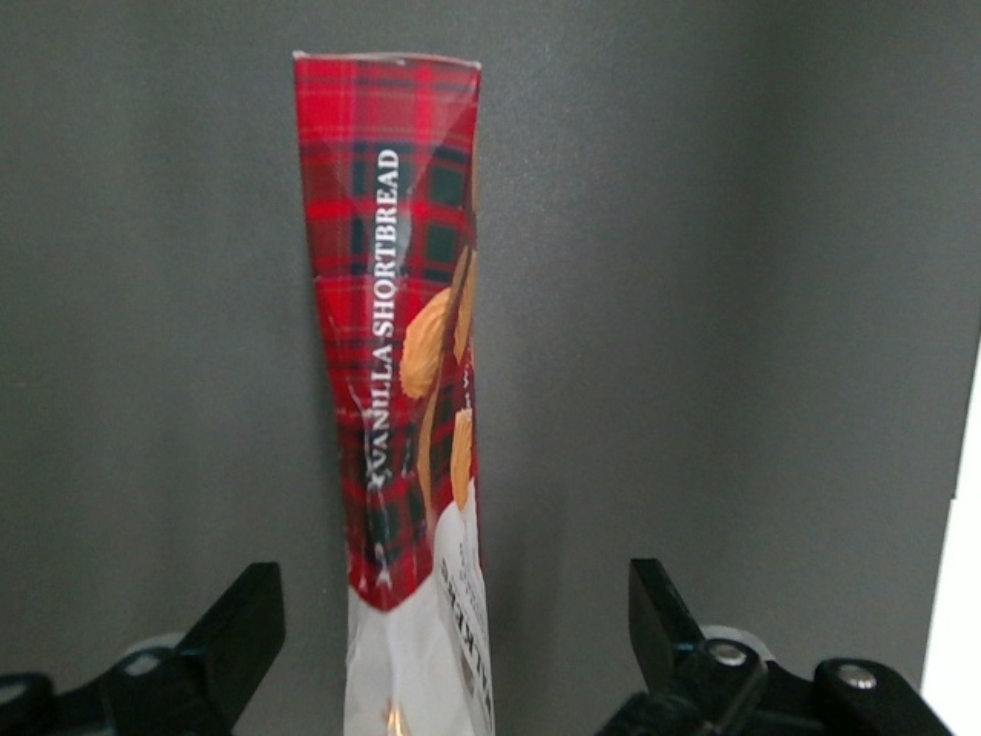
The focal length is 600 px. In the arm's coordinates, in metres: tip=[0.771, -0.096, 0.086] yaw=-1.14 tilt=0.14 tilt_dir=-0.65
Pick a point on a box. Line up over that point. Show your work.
Box: at (411, 384)
Spot straight below the gripper: (451, 566)
Offset right in the picture ≈ -0.009 m
Offset up in the picture ≈ 0.054 m
Picture right, in the arm's axes = (cos(yaw), sin(yaw)) = (cos(-1.14), sin(-1.14)) = (0.418, -0.909)
Picture up, in the arm's axes = (-sin(yaw), cos(yaw)) = (0.909, 0.418)
Move = offset right * picture right + offset up * picture up = -0.009 * (0.418, -0.909) + 0.054 * (0.909, 0.418) = (0.045, 0.031) m
Goal = tip + move = (0.771, -0.096) + (0.045, 0.031) = (0.816, -0.065) m
Length of the move = sqrt(0.045^2 + 0.031^2) = 0.055 m
Already lined up (within 0.02 m)? 0.055 >= 0.02, so no
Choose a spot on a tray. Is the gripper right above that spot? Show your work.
Tray: at (954, 614)
Spot straight below the gripper: (451, 566)
Offset right in the picture ≈ 0.242 m
Offset up in the picture ≈ -0.075 m
Picture right, in the arm's axes = (cos(yaw), sin(yaw)) = (cos(-1.14), sin(-1.14)) = (0.418, -0.909)
Picture up, in the arm's axes = (-sin(yaw), cos(yaw)) = (0.909, 0.418)
Move = offset right * picture right + offset up * picture up = 0.242 * (0.418, -0.909) + (-0.075) * (0.909, 0.418) = (0.033, -0.251) m
Goal = tip + move = (0.771, -0.096) + (0.033, -0.251) = (0.804, -0.347) m
Length of the move = sqrt(0.033^2 + (-0.251)^2) = 0.253 m
Lined up (within 0.02 m)? 0.253 >= 0.02, so no
